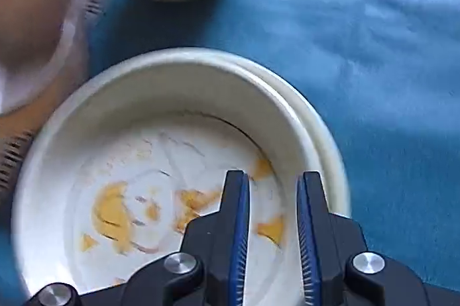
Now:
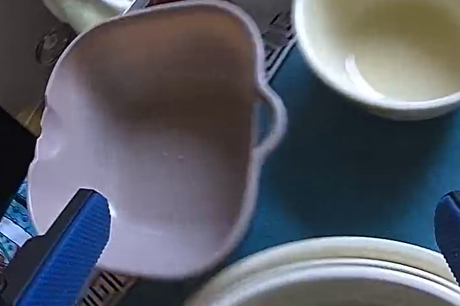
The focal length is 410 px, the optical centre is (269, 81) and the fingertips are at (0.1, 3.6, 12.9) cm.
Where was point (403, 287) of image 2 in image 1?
[174, 66]
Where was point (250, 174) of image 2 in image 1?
[63, 31]
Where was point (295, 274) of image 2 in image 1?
[102, 82]
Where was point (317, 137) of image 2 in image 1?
[136, 31]
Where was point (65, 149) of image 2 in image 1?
out of view
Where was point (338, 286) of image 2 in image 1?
[131, 83]
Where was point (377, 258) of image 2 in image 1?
[156, 53]
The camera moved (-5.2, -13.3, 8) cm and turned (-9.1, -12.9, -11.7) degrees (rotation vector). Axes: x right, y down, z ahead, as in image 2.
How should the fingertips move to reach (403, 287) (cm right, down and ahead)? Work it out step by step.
Match in image 1: (174, 66)
Lens distortion: too large to triangulate
Depth by eye ≈ 14.7 cm
Right of the camera ≈ 5.5 cm
Down from the camera ≈ 8.5 cm
From the fingertips = (right, down, depth) − fingertips = (5.5, 8.5, 14.7) − (0.1, 3.6, 12.9) = (5.4, 4.9, 1.8) cm
Between the fingers? no
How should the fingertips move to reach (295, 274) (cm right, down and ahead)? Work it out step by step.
Match in image 1: (102, 82)
Lens distortion: significant, but it mostly cancels in the depth
With the camera's turn undone = (102, 82) rotated by (9.1, 12.9, 11.7) degrees = (209, -5)
Shift in y = -5 − 274 = -279 px
Pixels from centre = -5 − 81 = -86 px
Depth = (focal length × move down − pixels from centre × move ahead) / shift = (410 × (-13.3) − (-86) × 8) / (-279) = (-5453 − (-688)) / (-279) = -4765 / (-279) = 17.1 cm
Right of the camera ≈ 1.2 cm
Down from the camera ≈ 8.8 cm
From the fingertips = (right, down, depth) − fingertips = (1.2, 8.8, 17.1) − (0.1, 3.6, 12.9) = (1.1, 5.2, 4.2) cm
Between the fingers? no
